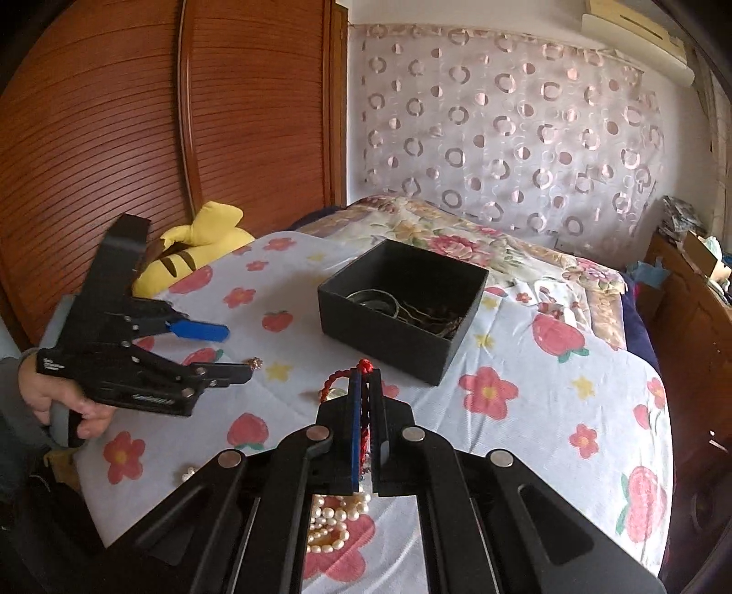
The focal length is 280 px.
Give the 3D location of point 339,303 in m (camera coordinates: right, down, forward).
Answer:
(-0.022, -0.004, 0.242)

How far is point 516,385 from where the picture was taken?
0.747ft

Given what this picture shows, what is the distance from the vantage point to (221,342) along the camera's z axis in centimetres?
27.0

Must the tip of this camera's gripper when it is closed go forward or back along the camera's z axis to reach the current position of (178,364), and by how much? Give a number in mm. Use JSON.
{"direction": "forward", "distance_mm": 31}

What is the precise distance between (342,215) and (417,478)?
48.04 inches

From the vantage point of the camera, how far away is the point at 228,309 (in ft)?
1.035

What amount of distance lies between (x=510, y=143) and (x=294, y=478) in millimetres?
2056

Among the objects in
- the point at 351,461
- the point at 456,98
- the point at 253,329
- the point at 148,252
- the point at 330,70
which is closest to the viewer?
the point at 351,461

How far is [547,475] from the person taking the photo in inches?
6.05

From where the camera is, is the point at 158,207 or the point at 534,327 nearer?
the point at 534,327

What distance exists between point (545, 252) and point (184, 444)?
1.362 m

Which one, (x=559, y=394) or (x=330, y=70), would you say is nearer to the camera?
(x=559, y=394)

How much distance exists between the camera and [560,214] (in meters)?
1.516

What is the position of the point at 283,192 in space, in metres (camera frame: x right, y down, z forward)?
(-0.339, -0.482, 1.072)

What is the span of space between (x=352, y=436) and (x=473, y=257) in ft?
3.442

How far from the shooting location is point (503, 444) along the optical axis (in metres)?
0.182

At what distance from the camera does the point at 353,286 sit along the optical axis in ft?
0.970

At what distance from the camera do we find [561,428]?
0.607ft

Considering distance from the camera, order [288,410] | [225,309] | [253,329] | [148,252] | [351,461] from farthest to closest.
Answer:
[148,252], [225,309], [253,329], [288,410], [351,461]

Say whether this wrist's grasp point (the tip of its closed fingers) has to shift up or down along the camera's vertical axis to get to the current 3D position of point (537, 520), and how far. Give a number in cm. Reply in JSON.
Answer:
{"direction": "down", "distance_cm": 1.7}

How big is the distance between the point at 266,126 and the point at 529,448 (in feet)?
3.792

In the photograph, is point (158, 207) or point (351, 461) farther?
point (158, 207)

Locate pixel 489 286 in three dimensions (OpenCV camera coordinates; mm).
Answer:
(399, -70, 841)

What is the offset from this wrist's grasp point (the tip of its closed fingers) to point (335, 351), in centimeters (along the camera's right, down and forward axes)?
(-2.9, 0.5, 13.6)

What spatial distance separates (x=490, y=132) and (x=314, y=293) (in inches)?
73.36

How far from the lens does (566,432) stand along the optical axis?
0.593 feet

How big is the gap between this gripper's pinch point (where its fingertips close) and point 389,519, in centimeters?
10.2
